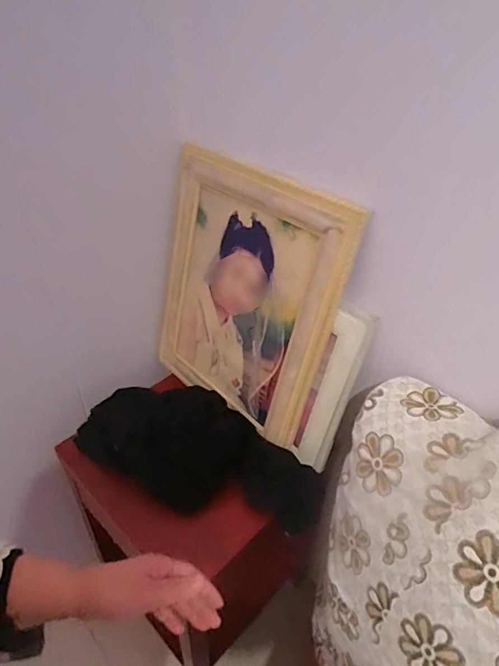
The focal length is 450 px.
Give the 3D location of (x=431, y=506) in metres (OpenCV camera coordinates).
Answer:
(0.249, 0.238, 0.612)

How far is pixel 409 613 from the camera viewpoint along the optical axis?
603 mm

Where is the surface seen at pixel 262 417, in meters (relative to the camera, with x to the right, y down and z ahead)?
(0.027, 0.182, 0.962)

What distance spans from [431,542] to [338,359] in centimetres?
33.7

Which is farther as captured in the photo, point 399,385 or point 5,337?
point 5,337

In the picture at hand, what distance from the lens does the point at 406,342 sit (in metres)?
0.83

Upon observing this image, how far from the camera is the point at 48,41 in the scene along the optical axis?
32.5 cm

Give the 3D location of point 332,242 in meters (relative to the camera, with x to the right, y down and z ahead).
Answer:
(0.136, -0.149, 0.738)

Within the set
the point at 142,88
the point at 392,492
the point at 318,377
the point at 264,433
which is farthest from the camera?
the point at 264,433

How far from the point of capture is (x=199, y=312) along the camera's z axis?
1.08m

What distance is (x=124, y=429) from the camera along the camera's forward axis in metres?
1.00

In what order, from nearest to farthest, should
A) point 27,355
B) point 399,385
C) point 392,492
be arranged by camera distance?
point 392,492
point 399,385
point 27,355

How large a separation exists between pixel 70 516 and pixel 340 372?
89.1 cm

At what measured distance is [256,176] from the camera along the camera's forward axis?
0.81 metres

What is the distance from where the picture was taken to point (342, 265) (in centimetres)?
74.1

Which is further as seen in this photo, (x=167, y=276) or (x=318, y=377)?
(x=167, y=276)

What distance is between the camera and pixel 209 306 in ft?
3.45

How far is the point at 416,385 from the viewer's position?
29.77 inches

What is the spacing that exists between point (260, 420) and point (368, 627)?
41.7 centimetres

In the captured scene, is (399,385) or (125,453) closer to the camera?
(399,385)

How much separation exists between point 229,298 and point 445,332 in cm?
44.1

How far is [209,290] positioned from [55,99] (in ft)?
1.97

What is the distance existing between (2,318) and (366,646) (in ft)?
3.08
